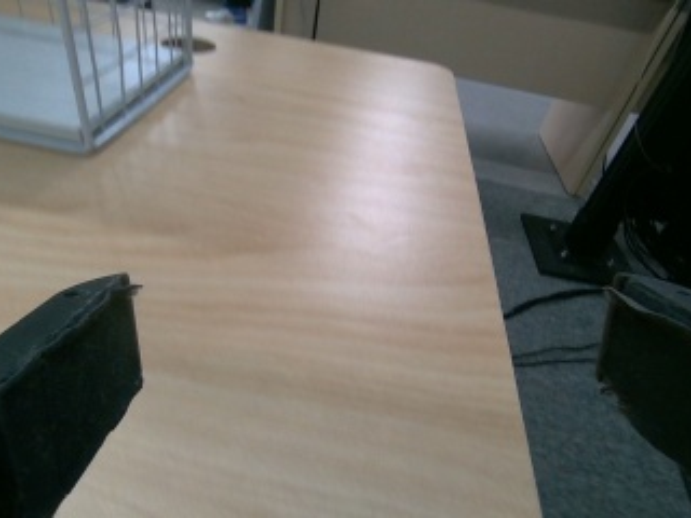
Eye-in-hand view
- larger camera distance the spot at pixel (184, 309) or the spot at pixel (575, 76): The spot at pixel (575, 76)
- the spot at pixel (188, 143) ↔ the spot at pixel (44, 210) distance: 9.8 centimetres
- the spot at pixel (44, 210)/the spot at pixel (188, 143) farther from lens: The spot at pixel (188, 143)
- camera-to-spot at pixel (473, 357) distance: 19.2 centimetres
